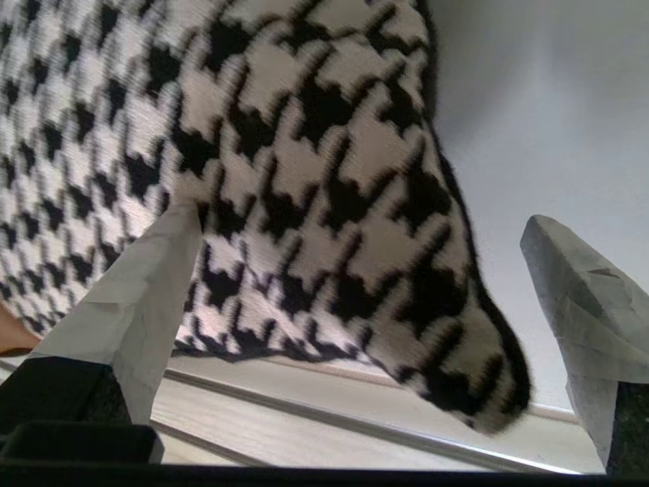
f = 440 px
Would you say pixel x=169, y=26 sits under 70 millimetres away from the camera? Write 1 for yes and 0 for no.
0
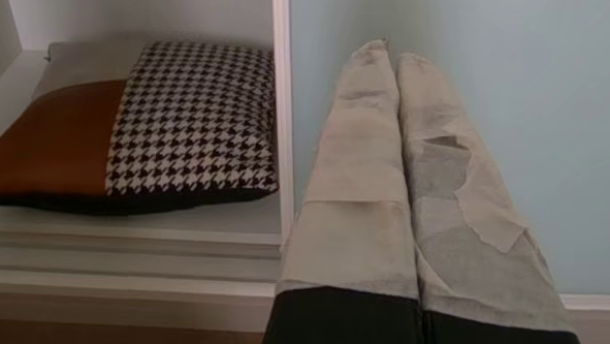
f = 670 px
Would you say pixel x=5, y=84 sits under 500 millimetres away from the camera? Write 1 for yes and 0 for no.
0
